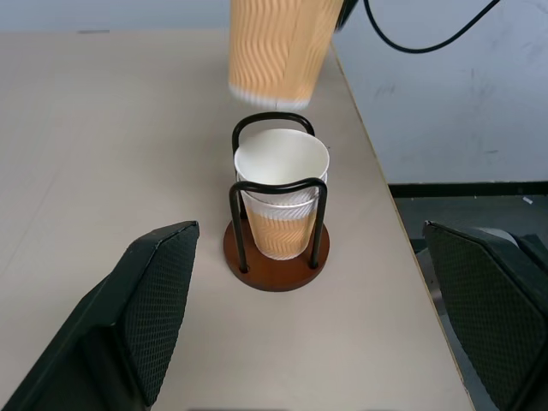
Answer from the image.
<question>What distance is the surface at (x=419, y=271) from the camera at?</question>
<answer>Around 311 mm.</answer>
<question>Out of the surface at (x=352, y=163) and the surface at (x=265, y=148), which is closer in?</question>
<answer>The surface at (x=265, y=148) sits closer.</answer>
<question>quick q: the surface at (x=270, y=14) under 300 mm from the cam? Yes or no?</question>
<answer>yes</answer>
<question>Looking at this photo, what's the depth of the surface at (x=9, y=341)?</question>
<answer>271 mm.</answer>
<question>Report the depth value at the surface at (x=250, y=53).</question>
<answer>About 191 mm from the camera.</answer>
